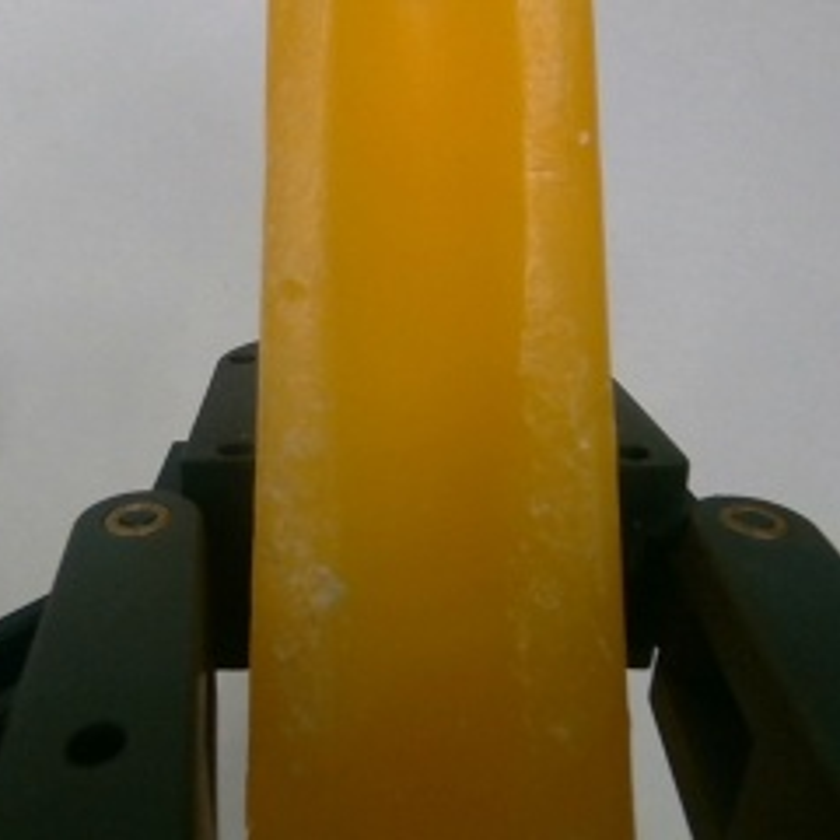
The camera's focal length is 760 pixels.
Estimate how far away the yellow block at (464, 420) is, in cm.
7.4
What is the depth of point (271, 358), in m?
0.08
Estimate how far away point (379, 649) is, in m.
0.07
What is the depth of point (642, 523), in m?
0.08
